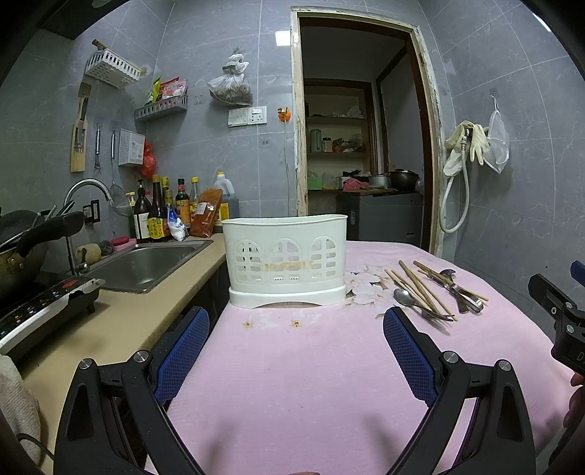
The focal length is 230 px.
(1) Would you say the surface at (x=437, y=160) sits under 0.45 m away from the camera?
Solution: No.
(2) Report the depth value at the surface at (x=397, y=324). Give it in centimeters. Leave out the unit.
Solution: 9.2
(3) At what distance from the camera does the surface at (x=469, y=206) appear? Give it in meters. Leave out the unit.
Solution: 0.845
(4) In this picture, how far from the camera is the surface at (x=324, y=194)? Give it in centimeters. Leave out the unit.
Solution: 222.2
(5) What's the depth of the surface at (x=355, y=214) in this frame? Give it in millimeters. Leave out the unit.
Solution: 1379
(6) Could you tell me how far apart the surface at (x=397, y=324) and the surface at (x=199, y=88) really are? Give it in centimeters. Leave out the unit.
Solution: 117.2
